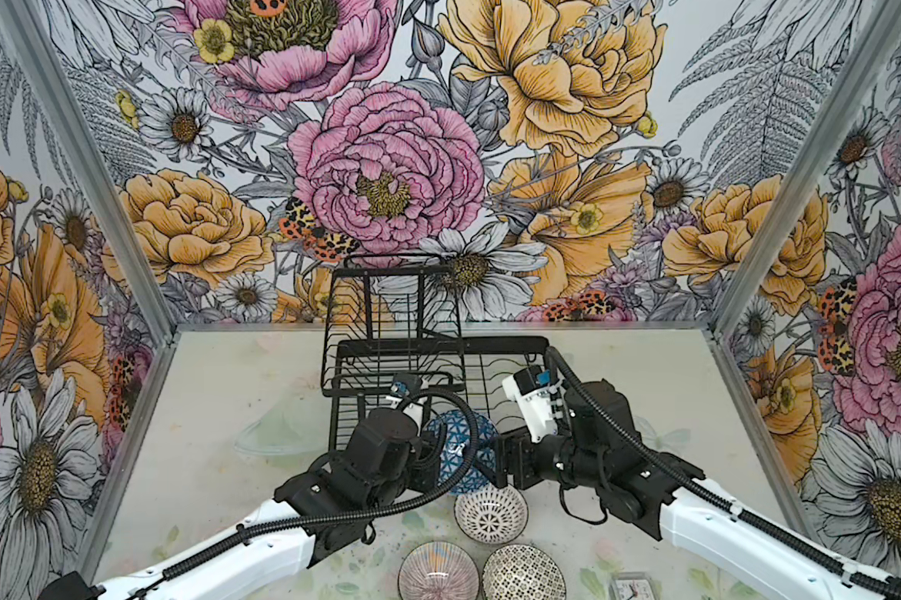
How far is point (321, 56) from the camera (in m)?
0.870
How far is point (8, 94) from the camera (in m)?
0.805
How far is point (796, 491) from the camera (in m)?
1.044
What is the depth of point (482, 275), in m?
1.182
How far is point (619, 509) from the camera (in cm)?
61.2
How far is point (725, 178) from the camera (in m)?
1.021
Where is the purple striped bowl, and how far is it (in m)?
(438, 582), 0.867 m
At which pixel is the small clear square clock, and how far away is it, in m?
(634, 595), 0.858 m
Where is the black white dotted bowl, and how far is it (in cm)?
(524, 588), 85.8 cm
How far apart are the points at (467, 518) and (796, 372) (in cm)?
65.3
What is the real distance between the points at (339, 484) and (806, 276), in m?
0.903
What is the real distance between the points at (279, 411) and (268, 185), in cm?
40.9
